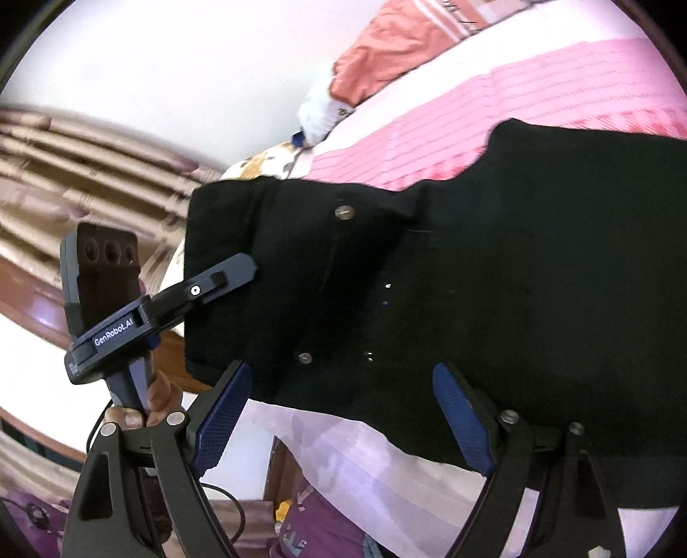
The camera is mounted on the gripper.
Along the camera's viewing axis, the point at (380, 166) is 0.308 m out.
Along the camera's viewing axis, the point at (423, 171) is 0.239 m out.
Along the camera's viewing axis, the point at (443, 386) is 0.103 m out.
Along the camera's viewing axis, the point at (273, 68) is 0.495 m out.
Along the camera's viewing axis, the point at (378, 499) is 0.141 m out.
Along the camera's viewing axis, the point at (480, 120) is 0.189 m out.
